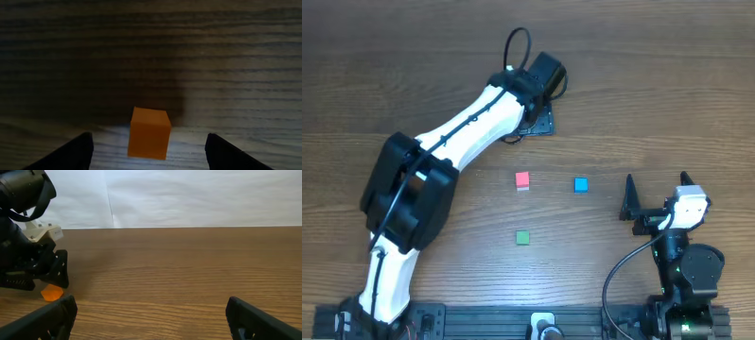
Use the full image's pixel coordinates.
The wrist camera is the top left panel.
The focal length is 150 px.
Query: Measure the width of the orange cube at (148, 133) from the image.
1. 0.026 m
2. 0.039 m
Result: 1
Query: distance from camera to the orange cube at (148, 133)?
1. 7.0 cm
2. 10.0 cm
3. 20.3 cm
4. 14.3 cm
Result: 2
